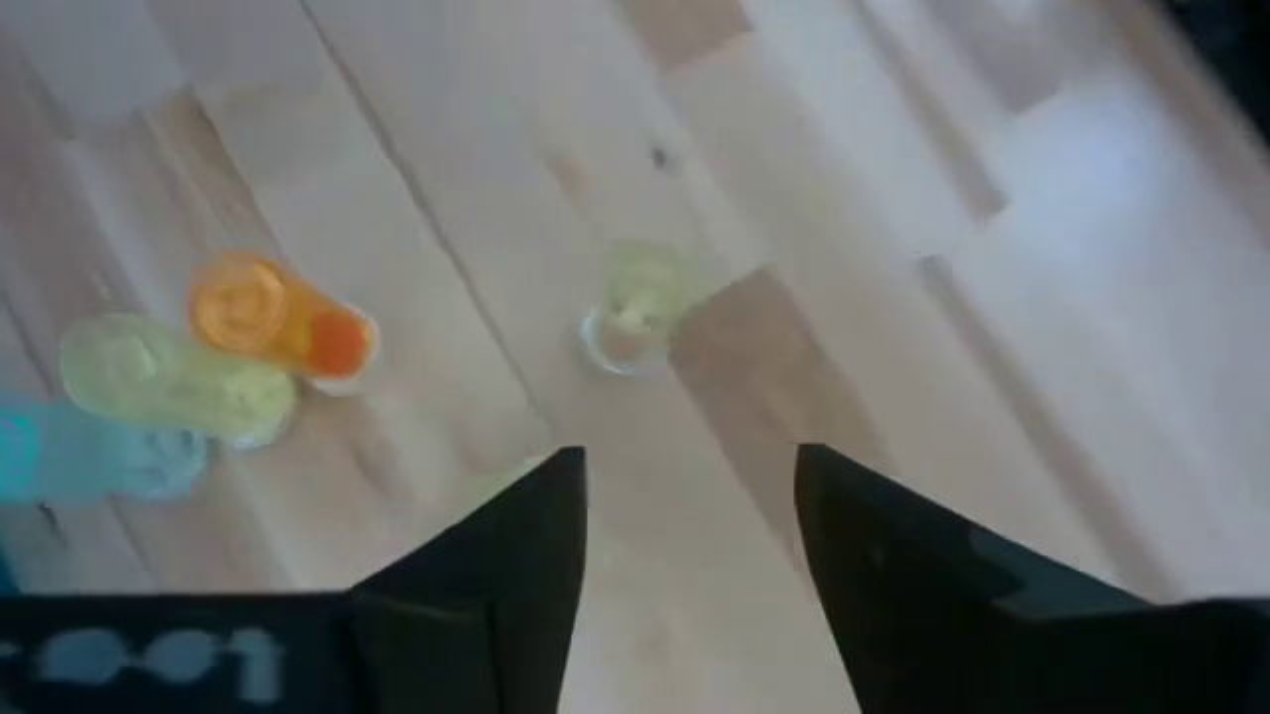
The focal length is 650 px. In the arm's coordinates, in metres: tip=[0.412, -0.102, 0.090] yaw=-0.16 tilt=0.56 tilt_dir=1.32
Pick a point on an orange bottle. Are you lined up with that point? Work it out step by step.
Orange bottle: pixel (266, 318)
Going straight down, the gripper lands at: (657, 487)
Offset right in the picture: about -0.090 m
Offset up in the picture: about 0.035 m
Picture right, in the arm's axes = (cos(yaw), sin(yaw)) = (cos(-0.16), sin(-0.16)) = (0.987, -0.159)
Picture up, in the arm's axes = (-sin(yaw), cos(yaw)) = (0.159, 0.987)
Move = offset right * picture right + offset up * picture up = -0.090 * (0.987, -0.159) + 0.035 * (0.159, 0.987) = (-0.083, 0.049) m
Target = tip + move = (0.412, -0.102) + (-0.083, 0.049) = (0.329, -0.053) m
Distance to move = sqrt((-0.083)^2 + 0.049^2) = 0.096 m
Lined up (within 0.02 m)? 0.096 >= 0.02, so no
